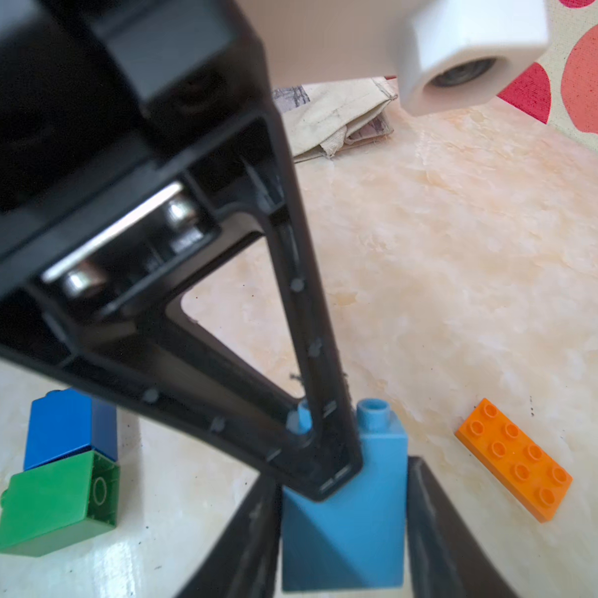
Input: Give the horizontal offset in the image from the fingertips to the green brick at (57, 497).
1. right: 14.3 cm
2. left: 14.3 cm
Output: 2.
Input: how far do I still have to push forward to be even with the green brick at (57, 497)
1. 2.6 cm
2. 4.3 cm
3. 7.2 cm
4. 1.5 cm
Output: 2.
